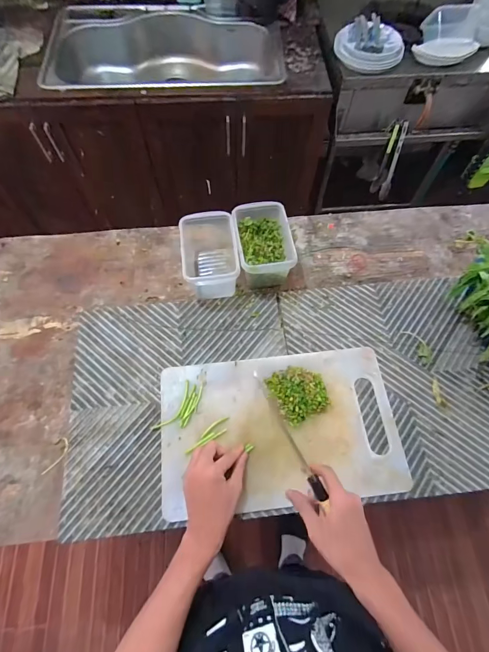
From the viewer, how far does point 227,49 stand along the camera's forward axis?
4.728 feet

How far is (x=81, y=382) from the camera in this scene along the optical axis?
634 mm

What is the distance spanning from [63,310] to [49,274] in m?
0.101

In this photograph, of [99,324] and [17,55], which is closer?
[99,324]

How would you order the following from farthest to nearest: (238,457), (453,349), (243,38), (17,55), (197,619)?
(243,38) > (17,55) > (453,349) > (238,457) > (197,619)

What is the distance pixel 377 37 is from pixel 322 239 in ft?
2.953

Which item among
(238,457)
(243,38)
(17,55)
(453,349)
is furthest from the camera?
(243,38)

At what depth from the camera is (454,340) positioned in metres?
0.660

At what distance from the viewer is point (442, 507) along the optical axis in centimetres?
139.1

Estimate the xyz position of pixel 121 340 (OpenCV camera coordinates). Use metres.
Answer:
(-0.236, 0.027, 0.667)

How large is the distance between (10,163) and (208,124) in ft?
2.579

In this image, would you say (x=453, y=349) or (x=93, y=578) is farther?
(x=93, y=578)

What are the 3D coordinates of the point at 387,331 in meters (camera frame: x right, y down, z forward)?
(0.276, 0.011, 0.672)

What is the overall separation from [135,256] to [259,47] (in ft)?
3.969

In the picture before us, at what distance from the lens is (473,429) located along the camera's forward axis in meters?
0.599

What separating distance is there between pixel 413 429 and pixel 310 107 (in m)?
1.042

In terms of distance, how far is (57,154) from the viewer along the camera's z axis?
129.3 centimetres

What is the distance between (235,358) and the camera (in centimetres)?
65.3

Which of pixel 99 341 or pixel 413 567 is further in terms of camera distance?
pixel 413 567

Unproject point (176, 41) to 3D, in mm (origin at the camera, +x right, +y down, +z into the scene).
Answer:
(-276, -1157, 1413)

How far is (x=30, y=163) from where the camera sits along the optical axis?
1361 millimetres

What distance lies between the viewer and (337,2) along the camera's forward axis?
4.270 feet

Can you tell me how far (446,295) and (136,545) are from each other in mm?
1340
